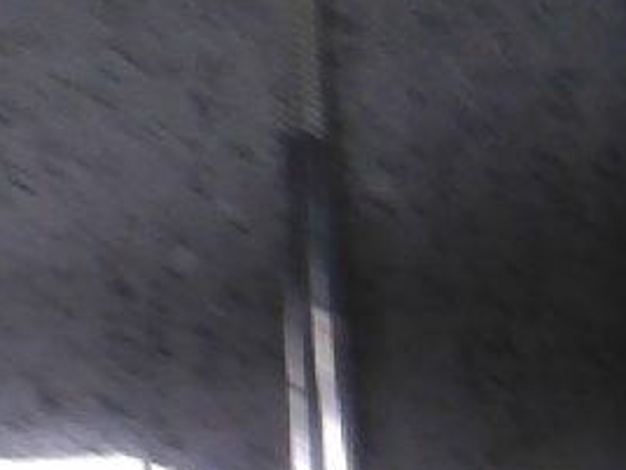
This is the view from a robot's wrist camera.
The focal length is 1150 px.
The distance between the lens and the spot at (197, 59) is 208 mm.
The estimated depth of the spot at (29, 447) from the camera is 207 mm.
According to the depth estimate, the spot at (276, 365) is 209 mm from the camera.
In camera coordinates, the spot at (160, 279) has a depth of 209 mm.
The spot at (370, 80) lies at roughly 210 mm from the camera.
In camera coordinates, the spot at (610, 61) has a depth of 212 mm.
